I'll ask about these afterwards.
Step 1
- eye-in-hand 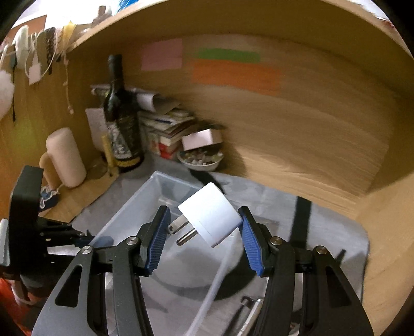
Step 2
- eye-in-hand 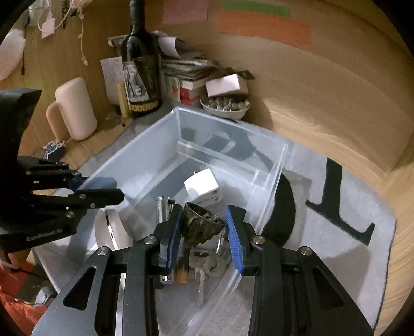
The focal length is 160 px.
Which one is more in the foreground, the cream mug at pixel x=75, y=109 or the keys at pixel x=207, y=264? keys
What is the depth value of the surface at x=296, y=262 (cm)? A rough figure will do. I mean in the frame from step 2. 6
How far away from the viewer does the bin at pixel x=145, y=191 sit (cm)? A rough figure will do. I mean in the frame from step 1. 24
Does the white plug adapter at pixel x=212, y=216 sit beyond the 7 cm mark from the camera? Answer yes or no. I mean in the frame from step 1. yes
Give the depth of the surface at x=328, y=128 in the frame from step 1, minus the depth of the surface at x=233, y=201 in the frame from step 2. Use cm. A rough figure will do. 5
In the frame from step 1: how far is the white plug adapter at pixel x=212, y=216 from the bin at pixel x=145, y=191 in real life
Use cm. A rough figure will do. 17
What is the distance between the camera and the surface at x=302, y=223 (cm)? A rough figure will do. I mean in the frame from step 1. 26
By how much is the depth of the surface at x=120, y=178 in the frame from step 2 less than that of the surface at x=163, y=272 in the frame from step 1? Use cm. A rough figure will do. 3
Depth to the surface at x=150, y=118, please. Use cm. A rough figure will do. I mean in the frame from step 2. 30
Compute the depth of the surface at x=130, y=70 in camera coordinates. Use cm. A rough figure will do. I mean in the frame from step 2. 22
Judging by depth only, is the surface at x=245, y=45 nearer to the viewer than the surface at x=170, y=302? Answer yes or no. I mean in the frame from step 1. no
